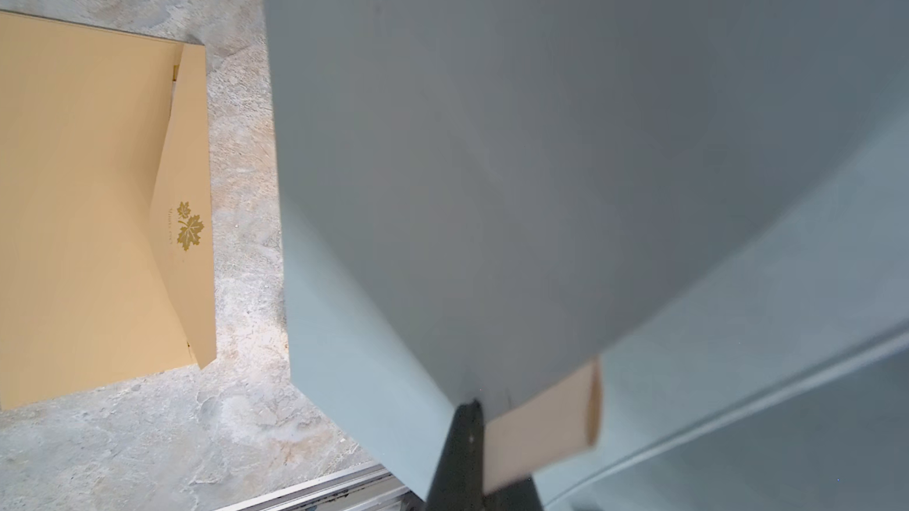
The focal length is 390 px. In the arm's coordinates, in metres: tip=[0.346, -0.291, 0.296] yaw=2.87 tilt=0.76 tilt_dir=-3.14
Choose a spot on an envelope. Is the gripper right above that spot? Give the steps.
Envelope: at (78, 104)
Spot straight below the gripper: (235, 191)
Error right in the image ≈ -0.070 m
Error up in the image ≈ 0.062 m
Image right, in the arm's axes = (cos(yaw), sin(yaw)) = (cos(2.87), sin(2.87)) = (-0.963, 0.268)
Image up, in the arm's axes = (-sin(yaw), cos(yaw)) = (-0.268, -0.963)
Move = error right × image right + error up × image up = -0.070 × (-0.963, 0.268) + 0.062 × (-0.268, -0.963) = (0.051, -0.078) m
Goal = tip + move = (0.346, -0.291) + (0.051, -0.078) = (0.397, -0.369) m
Length of the move = √(0.051² + (-0.078)²) = 0.093 m
Lined up (within 0.02 m)? 0.093 ≥ 0.02, so no
